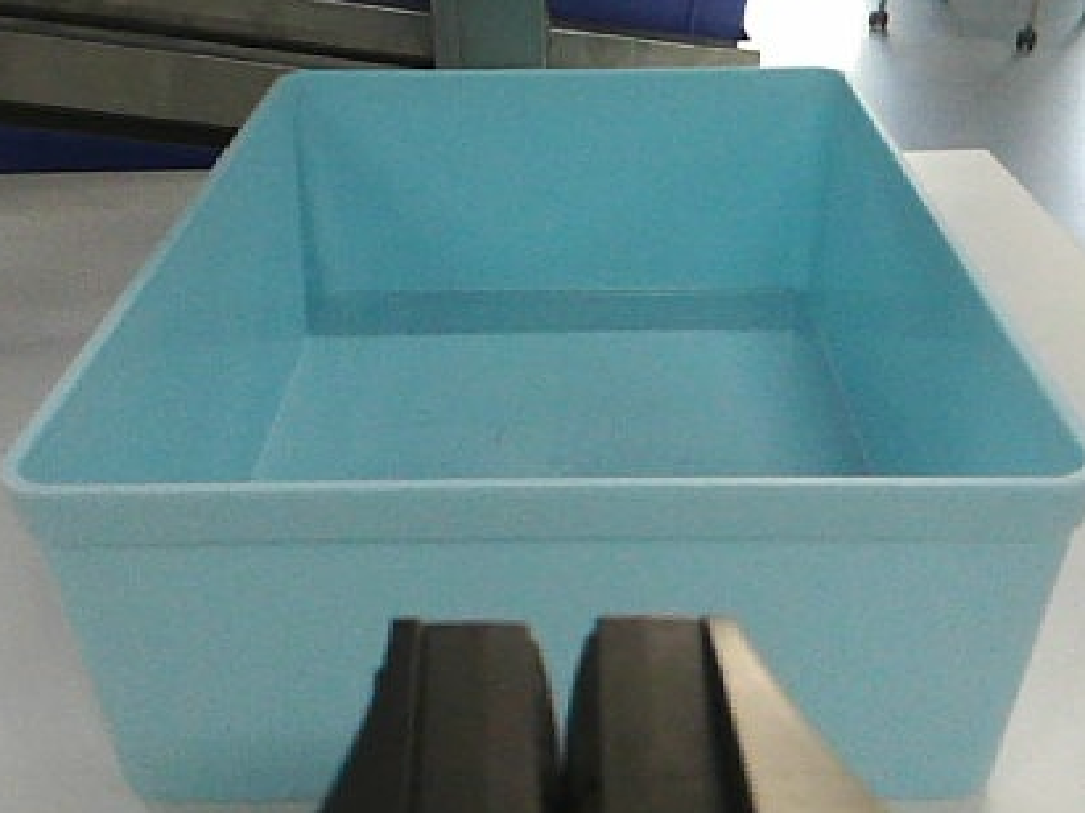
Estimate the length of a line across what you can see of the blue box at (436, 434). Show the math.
Actual size: about 24.2 cm
Edge pixels: (22, 436), (1078, 431)
Size in the image = sqrt((1078 - 22)^2 + (436 - 431)^2) = 1056 px
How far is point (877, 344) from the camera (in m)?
0.47
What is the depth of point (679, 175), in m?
0.57
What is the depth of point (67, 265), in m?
0.63
